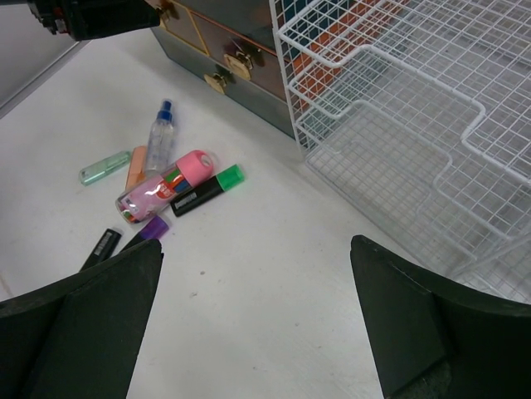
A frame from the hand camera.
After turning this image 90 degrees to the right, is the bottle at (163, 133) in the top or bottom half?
top
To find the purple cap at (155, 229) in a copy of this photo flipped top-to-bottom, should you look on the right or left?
left
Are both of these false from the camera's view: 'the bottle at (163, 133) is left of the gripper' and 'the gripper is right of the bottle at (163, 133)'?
no
